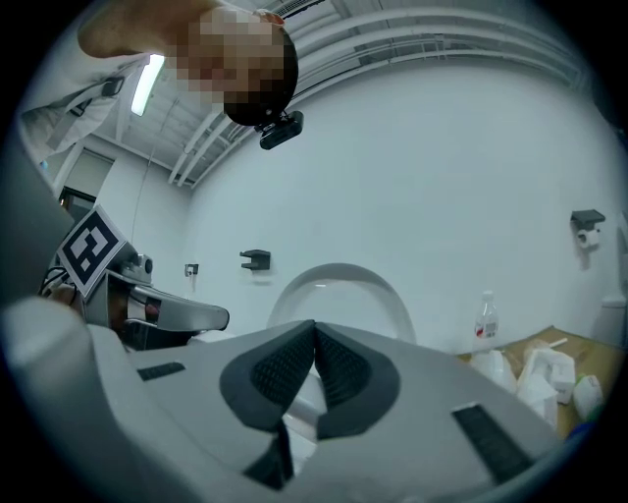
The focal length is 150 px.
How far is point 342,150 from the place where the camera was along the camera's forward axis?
698 millimetres

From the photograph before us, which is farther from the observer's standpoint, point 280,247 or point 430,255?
point 280,247

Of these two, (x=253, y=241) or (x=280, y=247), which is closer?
(x=280, y=247)

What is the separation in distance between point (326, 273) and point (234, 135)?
1976mm

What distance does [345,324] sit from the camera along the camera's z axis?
306 millimetres

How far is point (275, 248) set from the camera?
776 millimetres

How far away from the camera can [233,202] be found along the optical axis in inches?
45.16

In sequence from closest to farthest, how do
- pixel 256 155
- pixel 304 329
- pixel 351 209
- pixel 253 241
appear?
1. pixel 304 329
2. pixel 351 209
3. pixel 253 241
4. pixel 256 155

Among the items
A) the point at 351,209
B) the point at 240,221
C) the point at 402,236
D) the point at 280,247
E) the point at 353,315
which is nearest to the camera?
the point at 353,315

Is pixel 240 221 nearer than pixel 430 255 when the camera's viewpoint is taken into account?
No

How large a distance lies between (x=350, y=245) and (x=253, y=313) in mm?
652

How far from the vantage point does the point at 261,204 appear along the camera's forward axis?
923 mm

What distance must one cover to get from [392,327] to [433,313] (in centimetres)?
25.8

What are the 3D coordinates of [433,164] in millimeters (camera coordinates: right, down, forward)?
(481, -341, 462)

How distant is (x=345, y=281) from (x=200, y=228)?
71.13 inches

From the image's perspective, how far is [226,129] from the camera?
1.268m

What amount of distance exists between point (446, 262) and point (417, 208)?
217 millimetres

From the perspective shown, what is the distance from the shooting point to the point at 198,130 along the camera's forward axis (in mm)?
1111

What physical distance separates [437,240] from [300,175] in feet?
2.441

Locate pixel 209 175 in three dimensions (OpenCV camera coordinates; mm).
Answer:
(-1542, -1056, 1752)

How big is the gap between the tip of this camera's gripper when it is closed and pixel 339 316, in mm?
245

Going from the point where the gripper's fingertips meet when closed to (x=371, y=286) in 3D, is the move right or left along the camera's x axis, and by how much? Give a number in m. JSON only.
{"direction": "right", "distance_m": 0.132}

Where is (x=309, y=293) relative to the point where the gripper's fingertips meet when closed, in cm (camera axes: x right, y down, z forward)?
(-0.9, 6.4, 26.5)

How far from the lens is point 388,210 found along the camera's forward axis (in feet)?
1.730

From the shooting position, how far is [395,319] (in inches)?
10.26

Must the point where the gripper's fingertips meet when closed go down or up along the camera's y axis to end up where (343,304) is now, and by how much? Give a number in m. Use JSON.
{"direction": "down", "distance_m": 0.077}

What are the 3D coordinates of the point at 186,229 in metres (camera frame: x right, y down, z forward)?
(-1.891, -0.273, 1.762)
